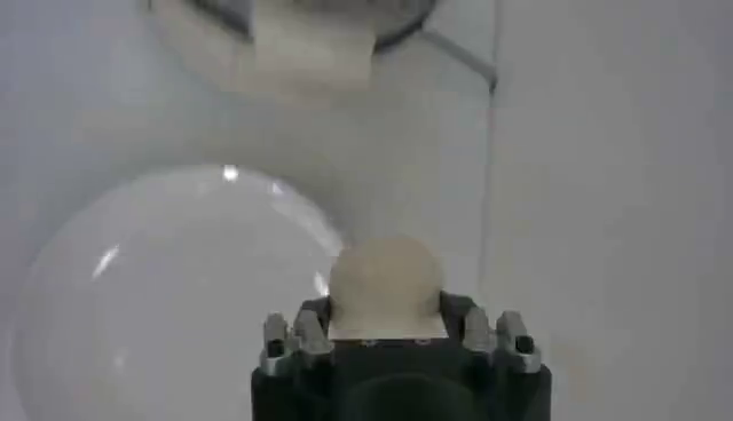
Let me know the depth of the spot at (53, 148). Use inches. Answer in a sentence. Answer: Relative to the camera, the spot at (53, 148) sits at a depth of 13.0 in.
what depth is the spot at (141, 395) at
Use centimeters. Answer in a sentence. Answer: In this image, the depth of the spot at (141, 395) is roughly 34.4 cm.
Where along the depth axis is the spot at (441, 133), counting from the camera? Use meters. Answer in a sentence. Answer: The estimated depth of the spot at (441, 133) from the camera is 0.507 m.
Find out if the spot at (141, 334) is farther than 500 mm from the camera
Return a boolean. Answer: false
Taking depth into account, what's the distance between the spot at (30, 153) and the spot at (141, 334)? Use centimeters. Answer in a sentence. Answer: The spot at (30, 153) and the spot at (141, 334) sit about 18.7 cm from each other.
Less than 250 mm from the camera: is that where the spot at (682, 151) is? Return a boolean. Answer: false
